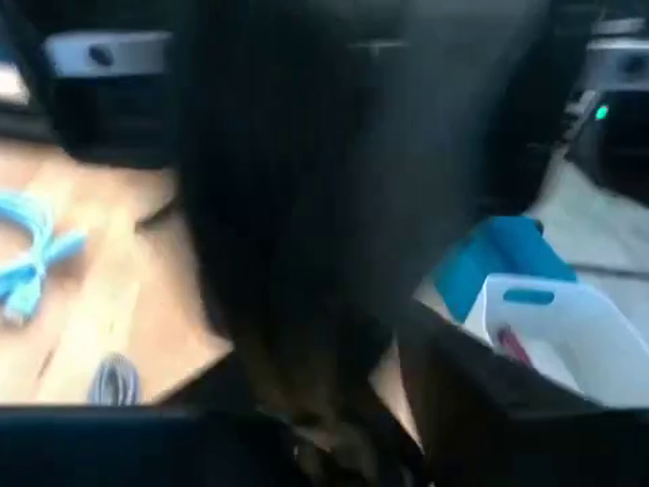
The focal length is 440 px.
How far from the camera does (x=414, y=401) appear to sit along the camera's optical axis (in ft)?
0.296

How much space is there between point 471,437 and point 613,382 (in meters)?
0.427

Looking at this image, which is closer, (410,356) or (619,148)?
(410,356)

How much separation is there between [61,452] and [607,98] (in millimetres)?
126

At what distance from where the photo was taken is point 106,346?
34.4 centimetres

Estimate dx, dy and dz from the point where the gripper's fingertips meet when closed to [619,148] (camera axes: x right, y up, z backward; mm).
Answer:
(67, 42, -3)

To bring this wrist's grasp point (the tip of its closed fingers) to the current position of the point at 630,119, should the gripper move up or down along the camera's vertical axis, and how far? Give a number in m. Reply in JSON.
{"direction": "up", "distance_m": 0.048}

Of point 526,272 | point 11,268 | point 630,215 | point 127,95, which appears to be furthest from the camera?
point 630,215

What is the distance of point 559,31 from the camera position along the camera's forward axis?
77mm

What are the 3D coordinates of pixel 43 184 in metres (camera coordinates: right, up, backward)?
(-0.307, 0.064, -0.467)

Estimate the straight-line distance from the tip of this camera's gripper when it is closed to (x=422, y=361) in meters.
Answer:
0.027

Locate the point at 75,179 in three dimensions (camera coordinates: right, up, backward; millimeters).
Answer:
(-283, 73, -486)

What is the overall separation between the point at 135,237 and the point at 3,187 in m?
0.154

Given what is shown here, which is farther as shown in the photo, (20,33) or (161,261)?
(161,261)

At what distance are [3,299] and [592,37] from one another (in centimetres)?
41.8

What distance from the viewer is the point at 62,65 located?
0.113 meters

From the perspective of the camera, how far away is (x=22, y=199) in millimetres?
417

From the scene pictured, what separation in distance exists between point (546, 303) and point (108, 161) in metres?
0.437

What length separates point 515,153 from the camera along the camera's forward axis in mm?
91

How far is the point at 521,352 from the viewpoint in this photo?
44.2 centimetres

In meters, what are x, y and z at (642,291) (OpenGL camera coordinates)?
(1.599, -0.241, -2.238)

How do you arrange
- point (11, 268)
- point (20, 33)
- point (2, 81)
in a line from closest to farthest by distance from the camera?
point (20, 33) → point (11, 268) → point (2, 81)

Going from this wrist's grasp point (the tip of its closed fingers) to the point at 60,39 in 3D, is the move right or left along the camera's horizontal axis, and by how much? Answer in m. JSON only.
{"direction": "left", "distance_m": 0.075}

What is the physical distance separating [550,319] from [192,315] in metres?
0.358

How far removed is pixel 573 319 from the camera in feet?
1.474

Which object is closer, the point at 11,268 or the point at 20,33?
the point at 20,33

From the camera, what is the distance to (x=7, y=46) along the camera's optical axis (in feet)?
0.355
